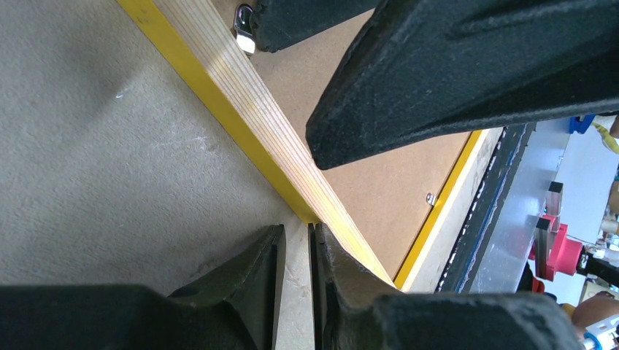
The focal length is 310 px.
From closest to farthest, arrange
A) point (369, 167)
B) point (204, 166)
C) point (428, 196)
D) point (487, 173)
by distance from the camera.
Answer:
point (204, 166) < point (369, 167) < point (428, 196) < point (487, 173)

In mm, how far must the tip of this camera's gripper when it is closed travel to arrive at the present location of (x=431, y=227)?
153

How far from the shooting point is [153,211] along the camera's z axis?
0.351ft

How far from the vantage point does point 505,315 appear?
1.23 inches

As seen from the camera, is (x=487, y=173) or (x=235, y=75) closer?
(x=235, y=75)

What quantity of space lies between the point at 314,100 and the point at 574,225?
1.710m

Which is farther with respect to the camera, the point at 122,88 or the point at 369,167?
the point at 369,167

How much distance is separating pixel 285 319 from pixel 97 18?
6.10 inches

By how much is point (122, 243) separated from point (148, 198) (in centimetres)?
1.6

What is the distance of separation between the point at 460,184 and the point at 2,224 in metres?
0.292

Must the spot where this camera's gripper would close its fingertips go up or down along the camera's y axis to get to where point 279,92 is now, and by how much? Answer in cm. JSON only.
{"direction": "up", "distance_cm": 6.0}

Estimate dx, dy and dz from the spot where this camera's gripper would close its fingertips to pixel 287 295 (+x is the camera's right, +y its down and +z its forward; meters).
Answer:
(-0.007, 0.038, 0.020)

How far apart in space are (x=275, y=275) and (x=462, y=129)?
3.21 inches

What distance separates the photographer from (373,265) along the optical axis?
0.653ft

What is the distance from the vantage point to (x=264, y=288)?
0.307 ft

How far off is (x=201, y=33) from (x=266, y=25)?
0.084 ft

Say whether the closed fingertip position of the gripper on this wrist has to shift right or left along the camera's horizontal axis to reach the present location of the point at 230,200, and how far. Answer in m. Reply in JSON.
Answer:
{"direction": "left", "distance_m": 0.027}

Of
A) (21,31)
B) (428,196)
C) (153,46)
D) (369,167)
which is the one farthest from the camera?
(428,196)

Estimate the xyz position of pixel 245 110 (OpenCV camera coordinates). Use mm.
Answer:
(-23, -23, 106)

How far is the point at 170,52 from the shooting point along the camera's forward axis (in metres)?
0.095

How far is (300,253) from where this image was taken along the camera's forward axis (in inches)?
6.59

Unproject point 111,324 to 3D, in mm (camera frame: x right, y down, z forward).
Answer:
(-20, 15, 31)

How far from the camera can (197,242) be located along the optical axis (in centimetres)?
12.2

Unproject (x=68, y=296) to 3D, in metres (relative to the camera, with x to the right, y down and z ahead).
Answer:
(-0.026, 0.013, 0.033)

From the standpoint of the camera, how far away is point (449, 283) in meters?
0.372

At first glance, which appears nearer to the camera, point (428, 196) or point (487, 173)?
point (428, 196)

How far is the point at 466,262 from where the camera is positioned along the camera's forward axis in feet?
1.306
